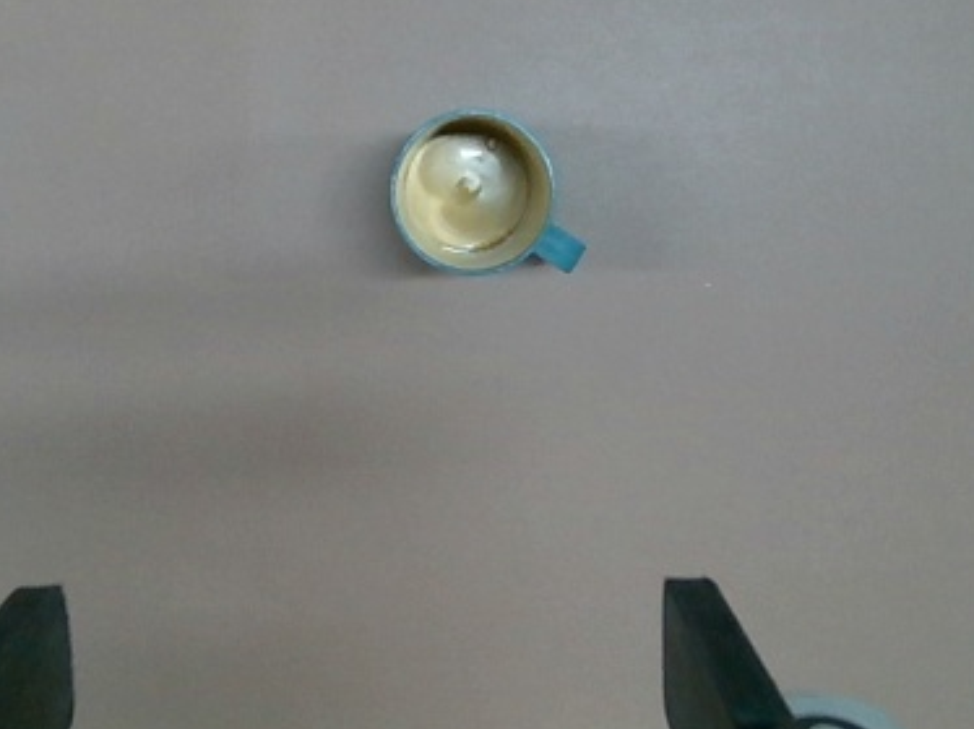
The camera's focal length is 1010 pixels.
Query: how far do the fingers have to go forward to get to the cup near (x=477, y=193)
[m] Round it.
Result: 0.43
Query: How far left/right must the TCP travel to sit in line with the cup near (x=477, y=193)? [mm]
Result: right 40
